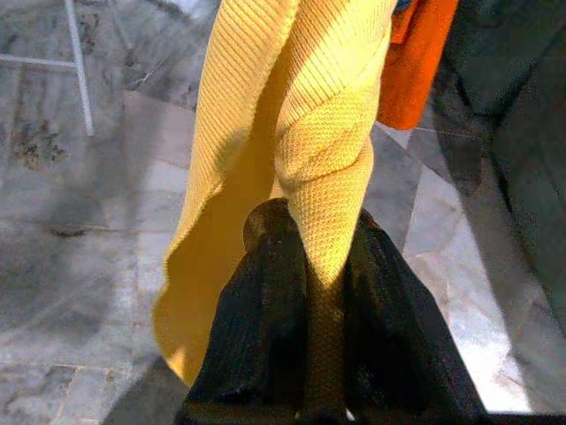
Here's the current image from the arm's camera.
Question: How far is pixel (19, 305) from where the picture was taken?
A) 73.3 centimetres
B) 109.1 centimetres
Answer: A)

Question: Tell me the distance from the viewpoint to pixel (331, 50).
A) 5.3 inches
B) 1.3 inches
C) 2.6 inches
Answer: C)

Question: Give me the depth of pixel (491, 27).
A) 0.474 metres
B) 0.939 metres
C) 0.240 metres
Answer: B)

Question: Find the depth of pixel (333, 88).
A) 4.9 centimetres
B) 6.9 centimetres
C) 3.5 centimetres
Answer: B)

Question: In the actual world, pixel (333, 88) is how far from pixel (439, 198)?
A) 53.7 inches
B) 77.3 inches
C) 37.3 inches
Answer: C)

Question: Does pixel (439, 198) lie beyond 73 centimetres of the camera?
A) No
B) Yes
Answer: B)

